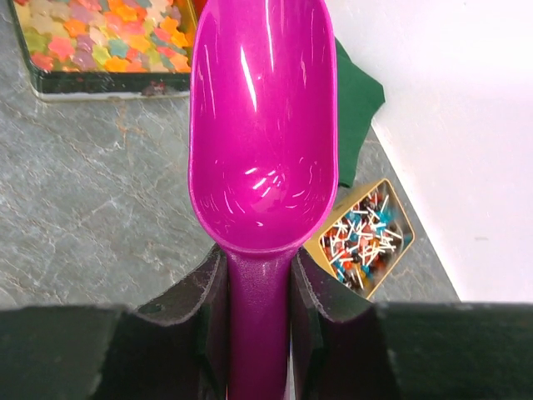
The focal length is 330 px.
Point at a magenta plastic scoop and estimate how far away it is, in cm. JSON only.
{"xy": [263, 157], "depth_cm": 14.1}
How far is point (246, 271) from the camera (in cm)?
11.6
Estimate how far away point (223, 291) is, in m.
0.098
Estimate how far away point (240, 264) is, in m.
0.117
